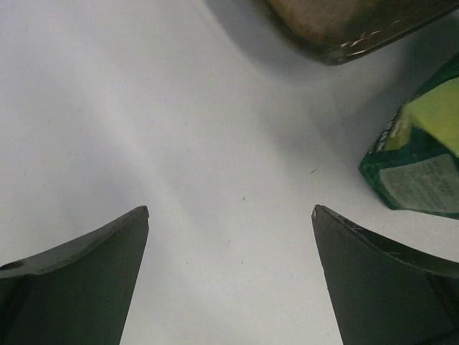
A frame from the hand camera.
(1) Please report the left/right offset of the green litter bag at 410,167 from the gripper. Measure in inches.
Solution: 5.7 in right
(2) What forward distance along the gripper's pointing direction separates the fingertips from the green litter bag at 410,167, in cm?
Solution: 6.4 cm
